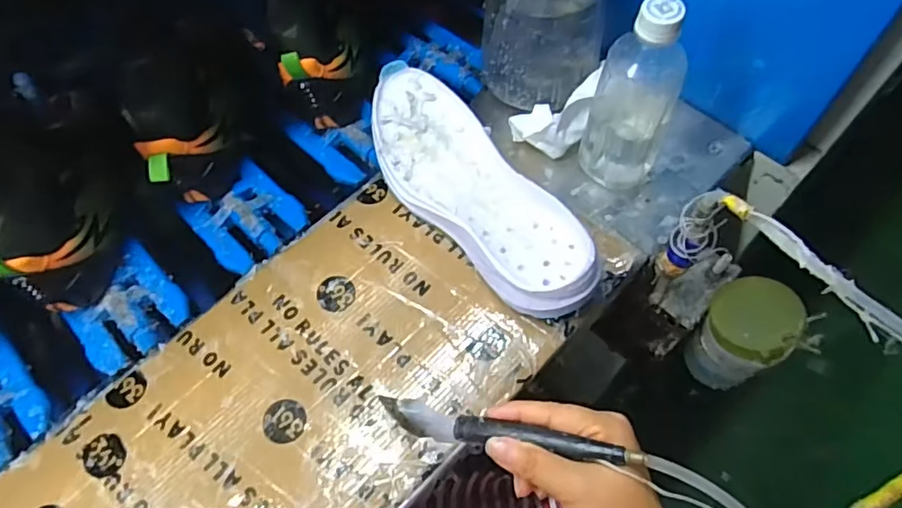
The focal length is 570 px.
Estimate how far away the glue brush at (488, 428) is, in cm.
34.3
